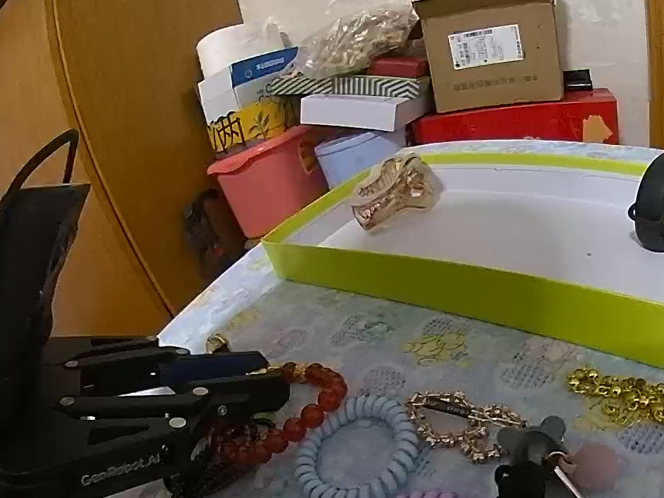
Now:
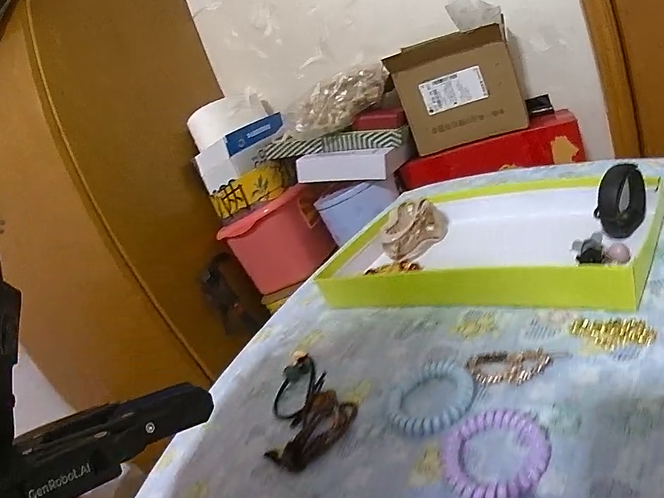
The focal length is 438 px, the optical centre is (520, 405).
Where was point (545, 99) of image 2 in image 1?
[585, 74]
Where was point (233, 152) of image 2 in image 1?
[237, 82]
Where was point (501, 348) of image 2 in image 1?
[463, 390]
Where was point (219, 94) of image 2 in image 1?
[237, 20]
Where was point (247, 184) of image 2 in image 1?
[246, 118]
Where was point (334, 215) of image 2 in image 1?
[333, 163]
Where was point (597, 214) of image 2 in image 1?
[632, 213]
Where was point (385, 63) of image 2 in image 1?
[416, 6]
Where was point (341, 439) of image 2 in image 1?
[240, 481]
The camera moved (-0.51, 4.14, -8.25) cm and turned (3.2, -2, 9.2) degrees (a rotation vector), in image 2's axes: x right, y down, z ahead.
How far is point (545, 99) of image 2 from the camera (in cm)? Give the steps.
In image 1: (585, 74)
Lens distortion: too large to triangulate
Depth ≈ 84.1 cm
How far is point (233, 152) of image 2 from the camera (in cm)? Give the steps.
In image 1: (237, 82)
Lens distortion: too large to triangulate
Depth ≈ 68.1 cm
